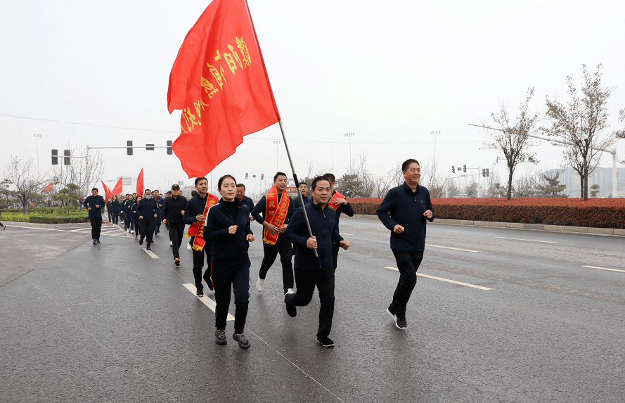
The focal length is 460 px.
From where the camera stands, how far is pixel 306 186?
25.1 ft

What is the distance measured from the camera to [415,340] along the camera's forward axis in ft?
15.2

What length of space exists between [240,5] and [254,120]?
1367 millimetres

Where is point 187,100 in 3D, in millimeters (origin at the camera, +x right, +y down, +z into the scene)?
(-1480, -1198, 5430)

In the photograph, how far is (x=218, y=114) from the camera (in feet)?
16.4

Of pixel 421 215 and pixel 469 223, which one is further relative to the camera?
pixel 469 223

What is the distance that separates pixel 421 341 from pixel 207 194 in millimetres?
4179

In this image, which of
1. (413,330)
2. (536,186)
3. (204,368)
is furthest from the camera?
(536,186)

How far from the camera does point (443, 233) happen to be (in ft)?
56.3

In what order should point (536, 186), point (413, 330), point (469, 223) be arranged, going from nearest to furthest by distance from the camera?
point (413, 330) < point (469, 223) < point (536, 186)

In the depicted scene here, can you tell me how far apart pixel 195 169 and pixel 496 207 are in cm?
1888

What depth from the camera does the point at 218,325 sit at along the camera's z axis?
4.67m

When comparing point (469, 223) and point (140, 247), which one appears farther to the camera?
point (469, 223)

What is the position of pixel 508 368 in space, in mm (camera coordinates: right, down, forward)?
(1642, 1395, 3842)

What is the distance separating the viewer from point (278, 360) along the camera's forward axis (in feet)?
13.6

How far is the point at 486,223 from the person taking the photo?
21.5 m

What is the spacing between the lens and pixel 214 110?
16.6 feet

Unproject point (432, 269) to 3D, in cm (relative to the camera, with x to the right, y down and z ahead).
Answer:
(235, 133, 896)

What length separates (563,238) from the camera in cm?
1467

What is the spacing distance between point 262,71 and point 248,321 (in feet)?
9.46

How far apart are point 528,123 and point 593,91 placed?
4544 mm

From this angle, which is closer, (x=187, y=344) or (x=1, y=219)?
(x=187, y=344)

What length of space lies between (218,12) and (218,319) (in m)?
3.38
